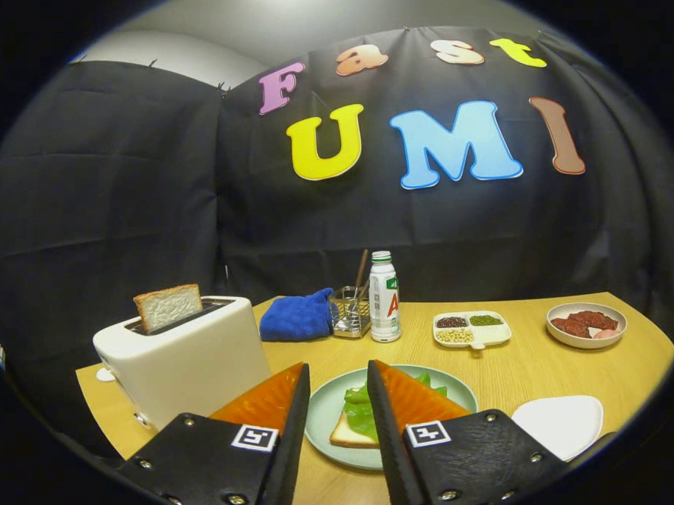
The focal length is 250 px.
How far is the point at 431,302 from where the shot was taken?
2.279ft

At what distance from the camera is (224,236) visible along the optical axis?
1.129 metres

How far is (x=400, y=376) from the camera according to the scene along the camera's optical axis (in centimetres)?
11.4

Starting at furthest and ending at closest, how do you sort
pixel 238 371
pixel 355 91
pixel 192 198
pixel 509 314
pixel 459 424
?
pixel 192 198 → pixel 355 91 → pixel 509 314 → pixel 238 371 → pixel 459 424

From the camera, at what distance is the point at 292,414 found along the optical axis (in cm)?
8.0

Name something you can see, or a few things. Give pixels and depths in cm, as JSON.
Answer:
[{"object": "green plate", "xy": [331, 408], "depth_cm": 26.6}, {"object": "toaster", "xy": [187, 359], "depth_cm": 19.9}, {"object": "bread", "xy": [351, 437], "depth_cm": 19.6}]

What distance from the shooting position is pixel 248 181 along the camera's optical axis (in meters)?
1.014

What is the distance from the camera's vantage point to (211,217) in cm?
111.3

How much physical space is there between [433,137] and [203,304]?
749 millimetres

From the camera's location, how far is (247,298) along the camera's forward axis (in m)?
1.111

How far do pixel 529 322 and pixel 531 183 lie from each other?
426 millimetres

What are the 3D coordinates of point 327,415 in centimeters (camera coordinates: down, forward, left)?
(23.6, 25.1, 1.3)

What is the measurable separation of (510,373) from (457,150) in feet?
2.114

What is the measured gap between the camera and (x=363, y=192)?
30.65 inches

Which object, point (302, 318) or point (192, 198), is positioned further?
point (192, 198)

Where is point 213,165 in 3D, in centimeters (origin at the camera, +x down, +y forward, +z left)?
(-52.2, 109.3, 63.1)

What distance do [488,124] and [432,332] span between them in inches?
26.71

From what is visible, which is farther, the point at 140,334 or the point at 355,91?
the point at 355,91
